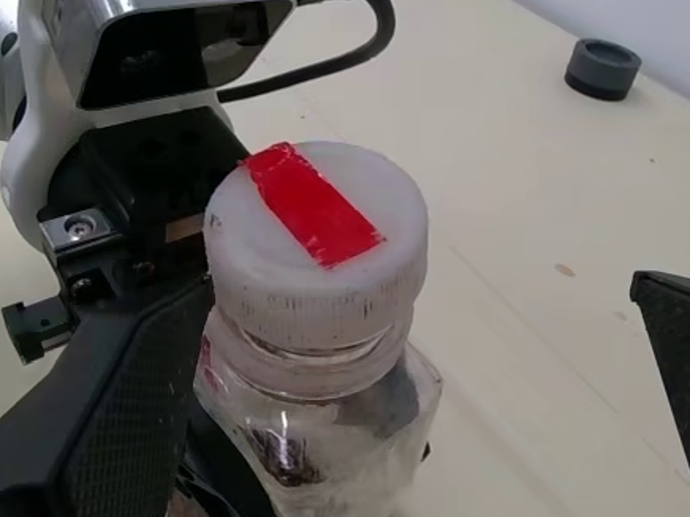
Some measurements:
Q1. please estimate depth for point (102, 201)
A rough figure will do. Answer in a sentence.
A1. Point (102, 201) has a depth from the camera of 151 mm.

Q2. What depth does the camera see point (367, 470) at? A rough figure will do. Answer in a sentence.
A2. Point (367, 470) appears at a camera distance of 125 mm.

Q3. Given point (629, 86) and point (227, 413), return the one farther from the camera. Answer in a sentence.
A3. Of the two, point (629, 86) and point (227, 413), the farther is point (629, 86).

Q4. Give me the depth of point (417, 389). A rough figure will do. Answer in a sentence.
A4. The distance between the camera and point (417, 389) comes out to 128 mm.

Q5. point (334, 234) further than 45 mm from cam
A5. yes

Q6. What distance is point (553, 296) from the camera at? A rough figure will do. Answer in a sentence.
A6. Seen from the camera, point (553, 296) lies at a depth of 360 mm.

